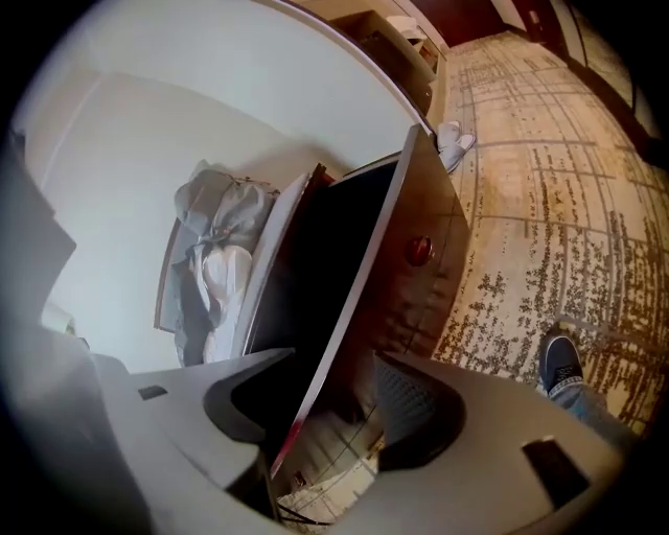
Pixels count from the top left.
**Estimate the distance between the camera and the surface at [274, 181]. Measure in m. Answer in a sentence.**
The surface at [274, 181] sits about 0.840 m away.

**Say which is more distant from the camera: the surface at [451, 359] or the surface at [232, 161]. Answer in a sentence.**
The surface at [232, 161], it's more distant.

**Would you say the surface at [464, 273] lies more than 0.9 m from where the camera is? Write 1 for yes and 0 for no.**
0

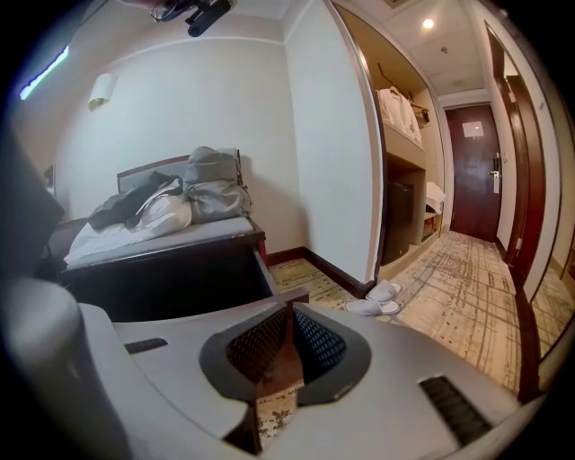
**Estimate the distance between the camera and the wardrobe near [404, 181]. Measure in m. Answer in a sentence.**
The wardrobe near [404, 181] sits about 0.759 m away.

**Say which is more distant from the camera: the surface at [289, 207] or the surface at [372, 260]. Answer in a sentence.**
The surface at [289, 207], it's more distant.

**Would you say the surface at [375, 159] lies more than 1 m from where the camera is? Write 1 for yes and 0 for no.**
0

